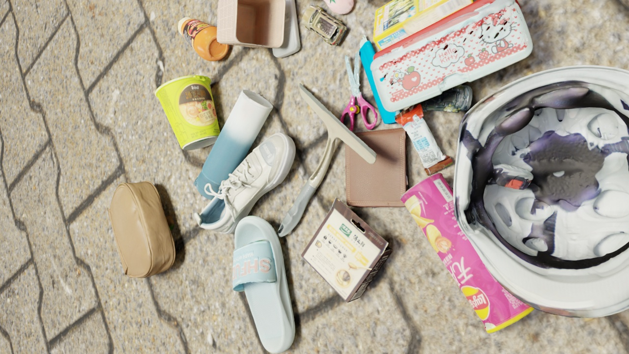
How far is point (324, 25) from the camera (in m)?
0.745
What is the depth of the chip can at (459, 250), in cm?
61.1
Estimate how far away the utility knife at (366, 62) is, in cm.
71.3
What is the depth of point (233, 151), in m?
0.817
